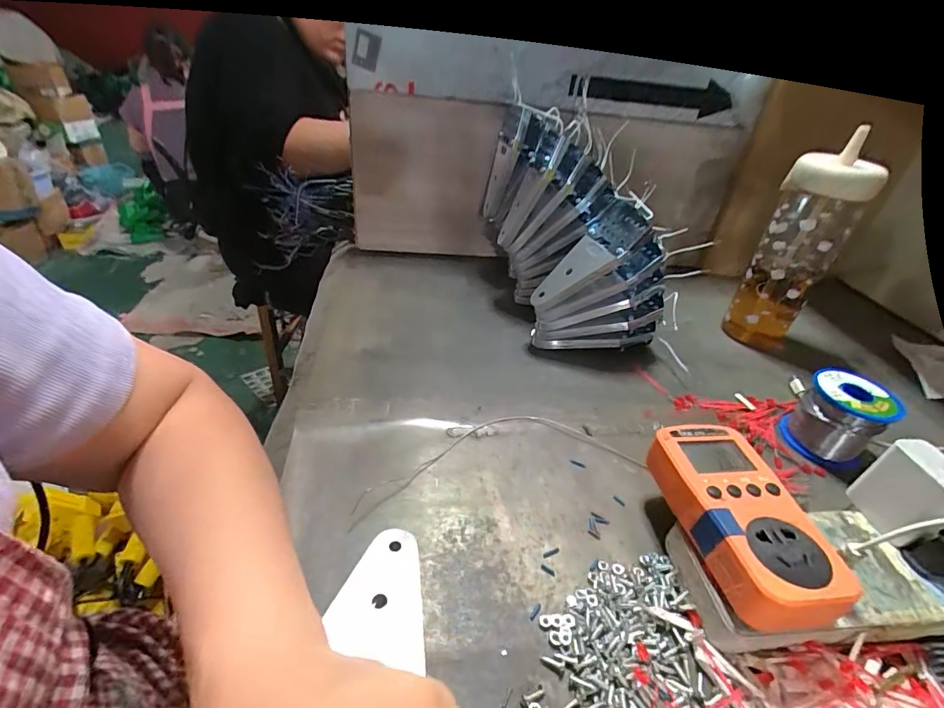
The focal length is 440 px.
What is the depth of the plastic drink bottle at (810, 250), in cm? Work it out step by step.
Endpoints: (870, 124), (730, 337)
True size ≈ 28.8 cm
Apparent size = sqrt((870 - 730)^2 + (337 - 124)^2) = 255 px
Distance = focal length * true size / apparent size = 440 * 28.8 / 255 = 49.7 cm
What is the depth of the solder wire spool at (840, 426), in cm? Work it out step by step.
Endpoints: (873, 381), (813, 463)
True size ≈ 9.2 cm
Apparent size = sqrt((873 - 813)^2 + (463 - 381)^2) = 102 px
Distance = focal length * true size / apparent size = 440 * 9.2 / 102 = 39.7 cm
